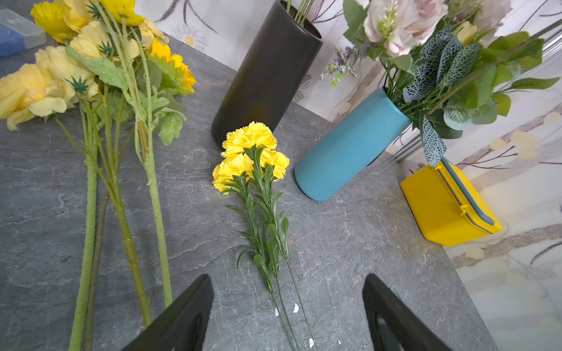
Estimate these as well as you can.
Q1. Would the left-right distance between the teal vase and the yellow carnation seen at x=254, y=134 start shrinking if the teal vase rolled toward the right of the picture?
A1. no

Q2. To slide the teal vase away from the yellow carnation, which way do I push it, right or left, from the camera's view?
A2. right

